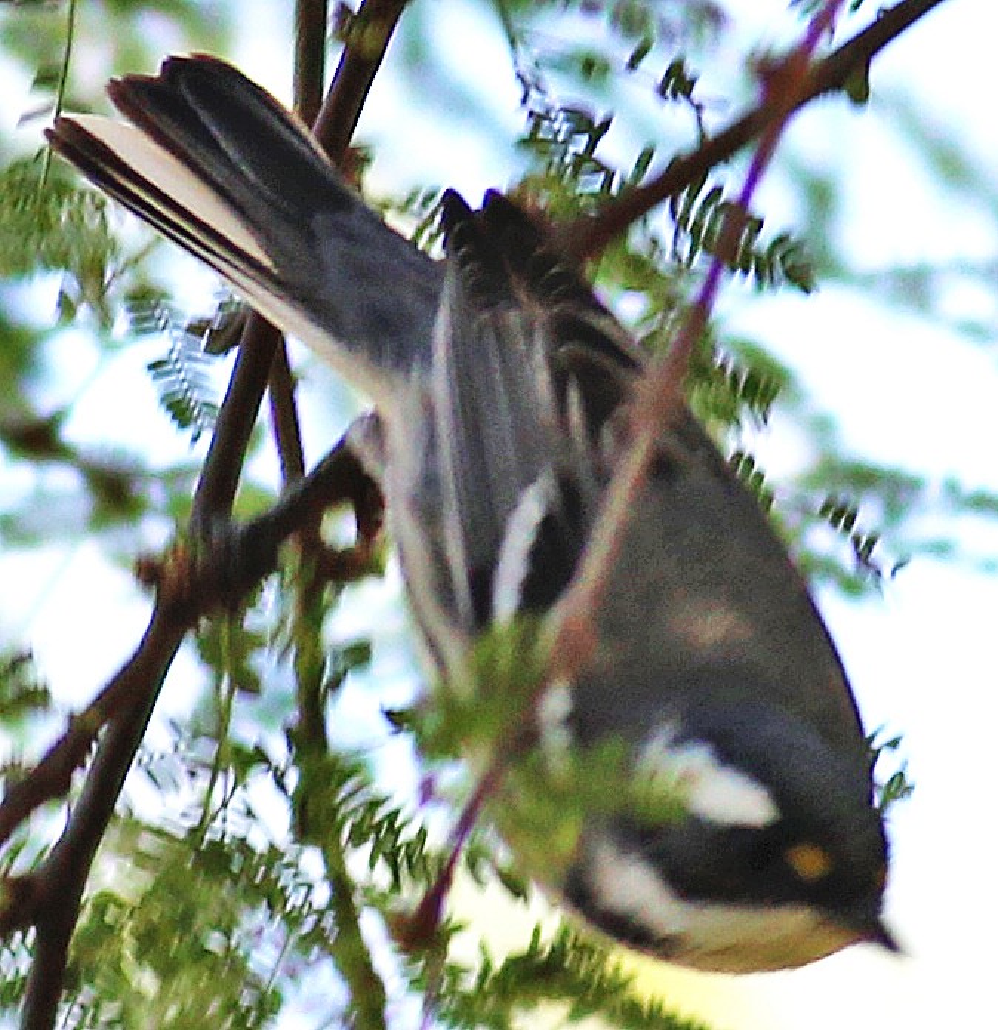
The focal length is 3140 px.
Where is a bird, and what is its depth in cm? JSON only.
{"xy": [530, 514], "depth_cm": 30.6}
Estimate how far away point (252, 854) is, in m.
0.256
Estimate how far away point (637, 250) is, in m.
0.283
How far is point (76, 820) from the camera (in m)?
0.276
